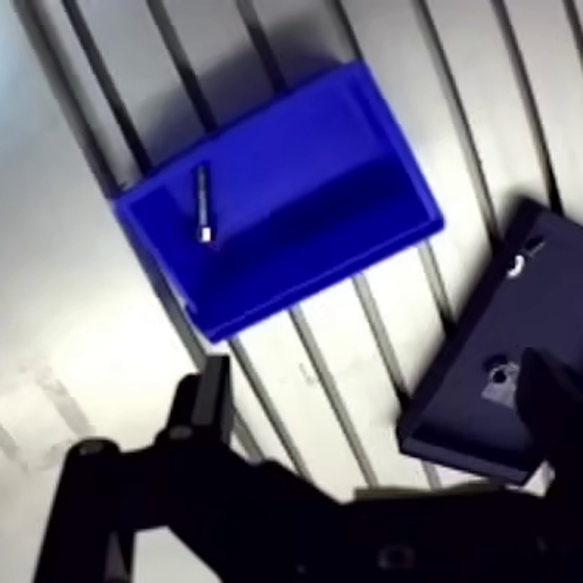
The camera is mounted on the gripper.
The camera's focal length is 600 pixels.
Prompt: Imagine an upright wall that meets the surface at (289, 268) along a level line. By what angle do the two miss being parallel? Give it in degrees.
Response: 3°

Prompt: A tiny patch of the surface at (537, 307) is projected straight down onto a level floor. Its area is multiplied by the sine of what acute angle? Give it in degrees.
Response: 89°

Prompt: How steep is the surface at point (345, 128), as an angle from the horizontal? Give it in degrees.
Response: 2°

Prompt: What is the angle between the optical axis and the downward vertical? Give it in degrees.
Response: 25°

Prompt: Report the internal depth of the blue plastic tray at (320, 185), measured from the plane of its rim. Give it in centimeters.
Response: 6.9 centimetres

